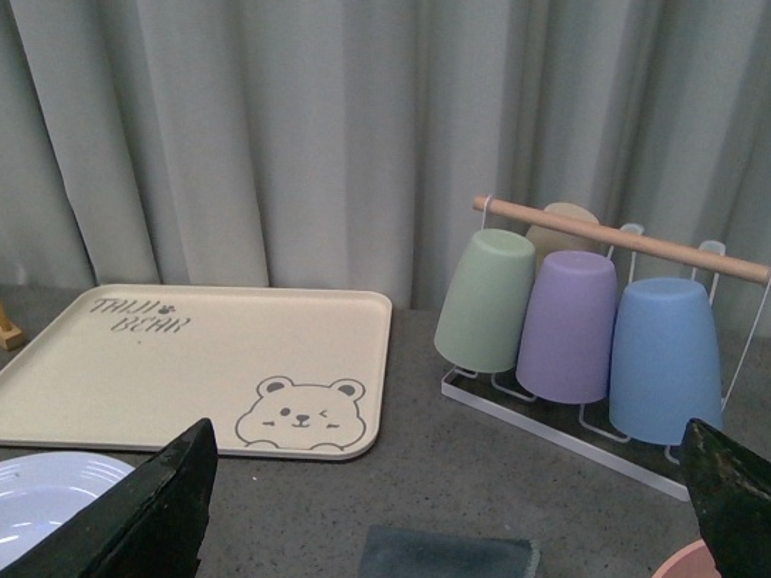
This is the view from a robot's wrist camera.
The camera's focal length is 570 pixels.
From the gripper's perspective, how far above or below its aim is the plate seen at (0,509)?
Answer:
down by 261 millimetres
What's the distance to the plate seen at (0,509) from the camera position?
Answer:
406 millimetres
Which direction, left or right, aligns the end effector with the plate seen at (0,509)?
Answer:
left
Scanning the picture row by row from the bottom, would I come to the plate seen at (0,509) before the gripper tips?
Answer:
yes
